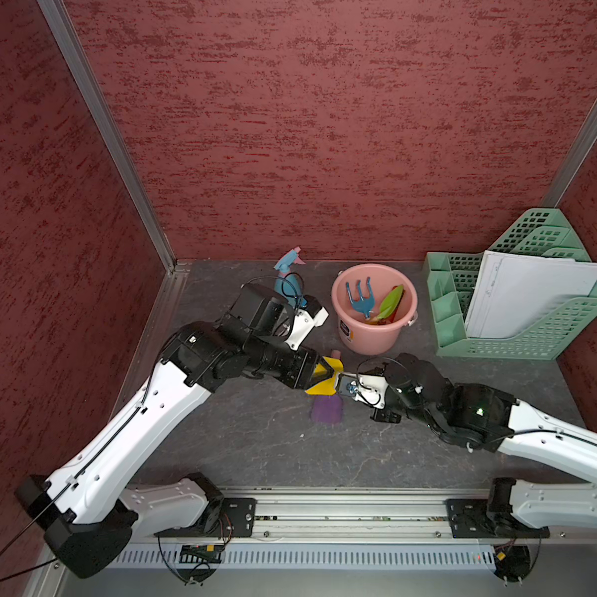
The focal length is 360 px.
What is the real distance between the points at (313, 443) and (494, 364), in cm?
53.9
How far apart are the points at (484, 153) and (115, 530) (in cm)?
108.3
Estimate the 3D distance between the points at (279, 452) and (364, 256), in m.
0.698
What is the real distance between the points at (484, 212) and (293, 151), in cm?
61.3
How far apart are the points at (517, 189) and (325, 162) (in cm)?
56.8
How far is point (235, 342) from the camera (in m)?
0.494
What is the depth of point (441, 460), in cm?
83.8
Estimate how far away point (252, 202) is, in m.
1.084
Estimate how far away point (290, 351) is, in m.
0.575
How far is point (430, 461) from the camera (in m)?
0.834
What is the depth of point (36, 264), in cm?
69.4
